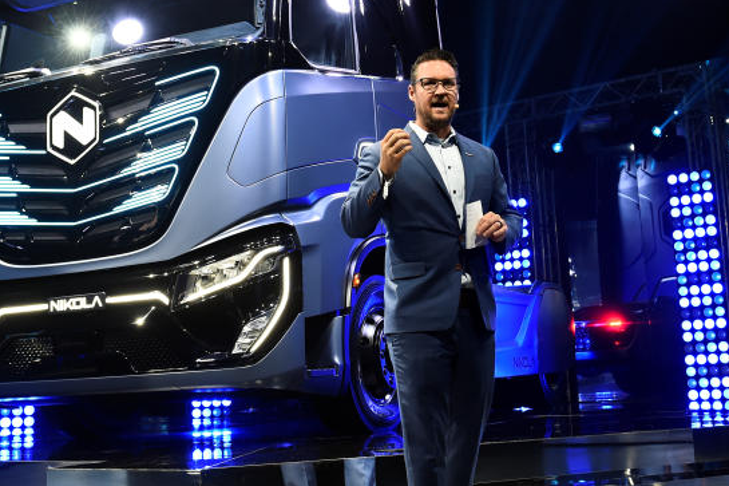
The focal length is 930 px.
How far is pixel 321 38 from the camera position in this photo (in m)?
4.00

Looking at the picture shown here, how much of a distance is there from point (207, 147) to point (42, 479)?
1387 millimetres

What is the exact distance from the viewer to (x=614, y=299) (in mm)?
12491

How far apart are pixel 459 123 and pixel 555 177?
156 centimetres

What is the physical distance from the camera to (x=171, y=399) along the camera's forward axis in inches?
151

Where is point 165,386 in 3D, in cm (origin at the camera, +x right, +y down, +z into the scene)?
(-76, 55, 360)

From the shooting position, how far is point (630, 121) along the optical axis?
1019cm

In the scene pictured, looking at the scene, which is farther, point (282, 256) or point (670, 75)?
point (670, 75)

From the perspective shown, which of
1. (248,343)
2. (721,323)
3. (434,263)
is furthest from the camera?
(721,323)

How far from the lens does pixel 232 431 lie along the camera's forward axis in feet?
16.0

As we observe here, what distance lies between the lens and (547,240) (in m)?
10.3

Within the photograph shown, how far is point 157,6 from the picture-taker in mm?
4102

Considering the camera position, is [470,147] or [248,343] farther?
[248,343]

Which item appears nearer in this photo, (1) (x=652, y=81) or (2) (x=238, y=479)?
(2) (x=238, y=479)

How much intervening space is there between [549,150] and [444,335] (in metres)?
8.25

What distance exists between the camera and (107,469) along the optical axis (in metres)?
3.04

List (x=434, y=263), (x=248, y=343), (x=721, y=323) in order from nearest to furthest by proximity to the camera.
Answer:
(x=434, y=263) < (x=248, y=343) < (x=721, y=323)

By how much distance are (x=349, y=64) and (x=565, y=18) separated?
6.63 m

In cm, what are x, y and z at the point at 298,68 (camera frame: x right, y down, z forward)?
(-27, -72, 381)

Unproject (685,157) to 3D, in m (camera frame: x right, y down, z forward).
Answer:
(3.84, -1.03, 11.01)

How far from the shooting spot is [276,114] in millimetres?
3689

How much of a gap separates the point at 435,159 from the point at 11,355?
2.13 metres

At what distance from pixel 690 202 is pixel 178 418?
5787 mm
